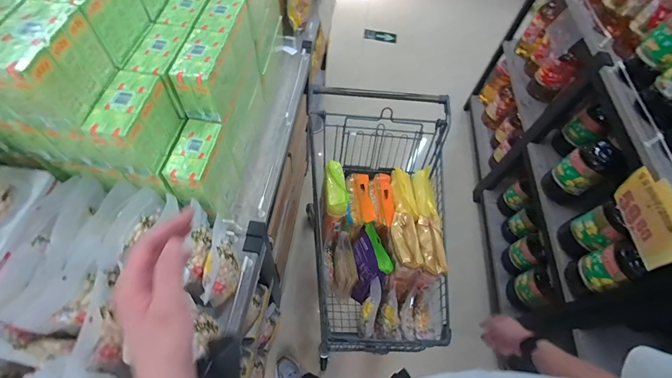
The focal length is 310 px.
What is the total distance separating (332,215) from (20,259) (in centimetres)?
72.4

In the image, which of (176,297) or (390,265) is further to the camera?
(390,265)

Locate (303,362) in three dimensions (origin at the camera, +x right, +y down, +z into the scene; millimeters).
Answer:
(-159, 838, 1518)

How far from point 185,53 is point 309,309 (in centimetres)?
134.6

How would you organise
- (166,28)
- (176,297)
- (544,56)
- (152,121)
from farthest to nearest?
1. (544,56)
2. (166,28)
3. (152,121)
4. (176,297)

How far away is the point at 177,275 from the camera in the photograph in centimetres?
28.0

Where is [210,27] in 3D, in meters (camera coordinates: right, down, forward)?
(-0.273, -0.351, 0.687)

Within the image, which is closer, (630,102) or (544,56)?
(630,102)

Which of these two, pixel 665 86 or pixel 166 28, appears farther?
pixel 665 86

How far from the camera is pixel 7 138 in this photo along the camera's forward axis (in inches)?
22.90

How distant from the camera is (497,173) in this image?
2.042m

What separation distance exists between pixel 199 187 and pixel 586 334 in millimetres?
1353

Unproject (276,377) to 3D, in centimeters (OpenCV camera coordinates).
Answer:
(-26.7, 84.1, 140.7)

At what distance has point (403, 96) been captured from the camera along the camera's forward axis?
1179 mm

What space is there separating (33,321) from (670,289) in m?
1.489

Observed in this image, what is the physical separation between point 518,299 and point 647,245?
0.714 meters

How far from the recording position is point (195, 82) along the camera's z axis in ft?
2.013

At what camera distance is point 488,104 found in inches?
90.43

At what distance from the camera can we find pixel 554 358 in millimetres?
583

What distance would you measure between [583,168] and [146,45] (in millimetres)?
1486

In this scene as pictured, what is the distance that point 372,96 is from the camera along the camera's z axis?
3.914 feet

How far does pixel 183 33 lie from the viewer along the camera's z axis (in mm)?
668

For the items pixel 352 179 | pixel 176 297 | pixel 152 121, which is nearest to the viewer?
pixel 176 297
